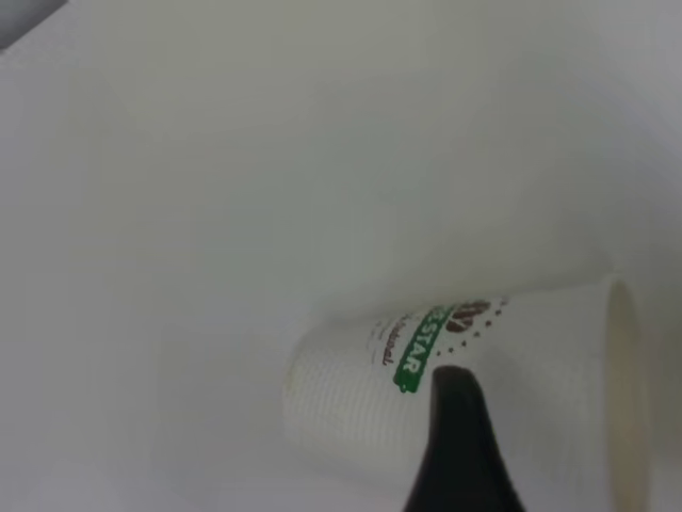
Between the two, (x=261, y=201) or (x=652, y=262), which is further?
(x=261, y=201)

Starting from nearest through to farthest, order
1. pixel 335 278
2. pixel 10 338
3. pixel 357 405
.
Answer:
pixel 357 405, pixel 335 278, pixel 10 338

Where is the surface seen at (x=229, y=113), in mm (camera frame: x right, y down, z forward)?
(-63, -79, 345)

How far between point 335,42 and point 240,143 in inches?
2.76

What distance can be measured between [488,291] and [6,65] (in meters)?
0.338

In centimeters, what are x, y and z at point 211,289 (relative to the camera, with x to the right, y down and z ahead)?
(-7.1, 1.3, 34.0)

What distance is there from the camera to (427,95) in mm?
300

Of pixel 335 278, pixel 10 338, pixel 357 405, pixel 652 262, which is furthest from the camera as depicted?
pixel 10 338

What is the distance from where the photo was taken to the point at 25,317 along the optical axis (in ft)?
1.289

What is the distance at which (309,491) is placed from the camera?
0.308m

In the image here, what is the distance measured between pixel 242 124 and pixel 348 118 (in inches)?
2.41

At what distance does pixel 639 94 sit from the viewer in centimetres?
26.4

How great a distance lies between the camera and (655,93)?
26.1 cm

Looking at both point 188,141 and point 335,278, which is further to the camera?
point 188,141

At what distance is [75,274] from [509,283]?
0.813ft

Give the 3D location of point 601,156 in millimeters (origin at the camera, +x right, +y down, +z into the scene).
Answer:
(103, -44, 268)

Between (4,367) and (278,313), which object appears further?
(4,367)

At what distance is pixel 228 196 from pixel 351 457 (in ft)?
0.544

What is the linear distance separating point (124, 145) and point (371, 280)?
0.171m

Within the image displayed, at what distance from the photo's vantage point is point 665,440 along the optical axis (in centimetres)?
24.9

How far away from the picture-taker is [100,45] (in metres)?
0.386

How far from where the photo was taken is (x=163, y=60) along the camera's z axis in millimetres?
367

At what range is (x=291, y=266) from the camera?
32.2 centimetres
